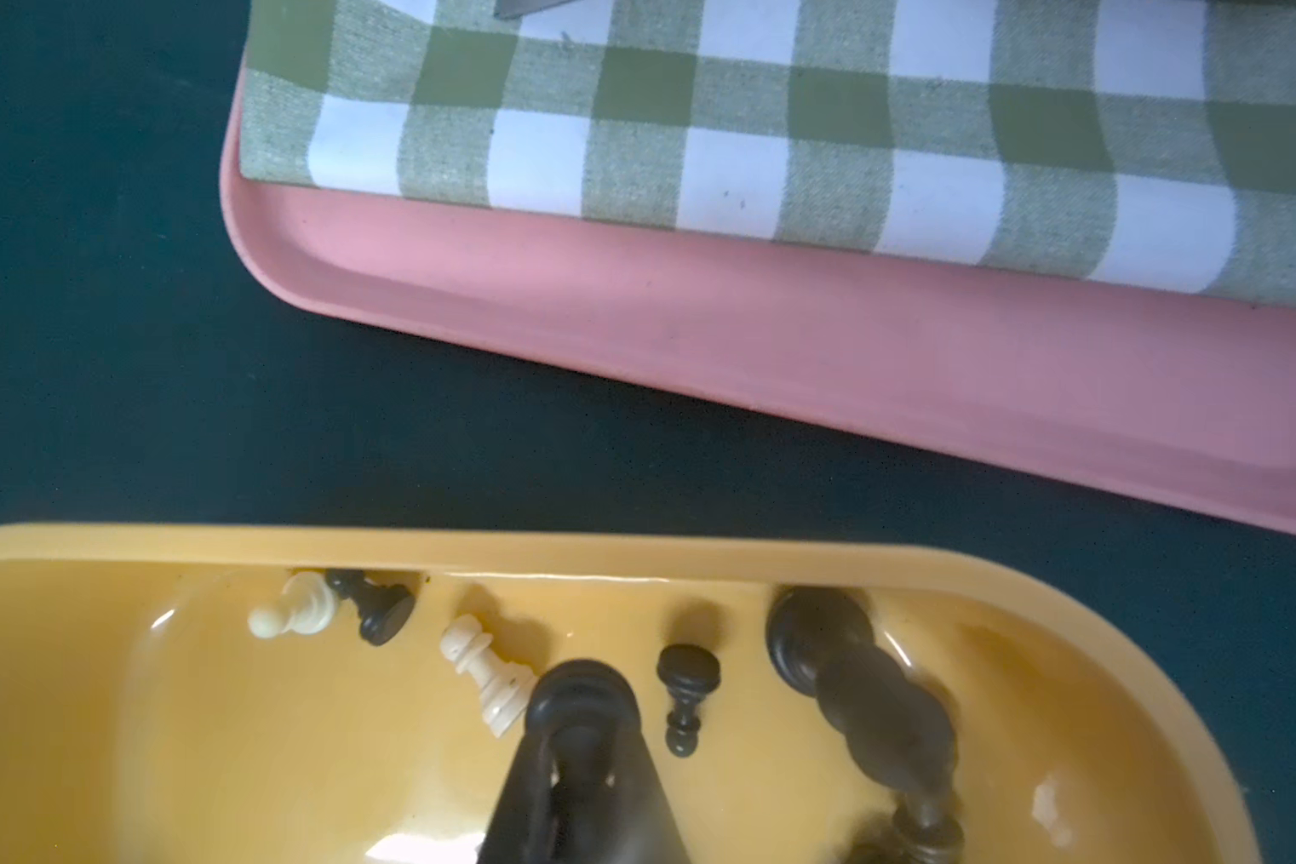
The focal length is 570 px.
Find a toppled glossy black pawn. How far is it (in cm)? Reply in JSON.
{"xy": [686, 667], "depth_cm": 14.3}
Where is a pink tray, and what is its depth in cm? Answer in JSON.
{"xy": [1180, 401], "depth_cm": 13.7}
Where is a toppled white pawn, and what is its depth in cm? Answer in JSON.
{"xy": [306, 607], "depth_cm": 15.5}
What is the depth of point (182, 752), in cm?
16.5
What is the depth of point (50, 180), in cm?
18.4
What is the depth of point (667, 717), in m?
0.151
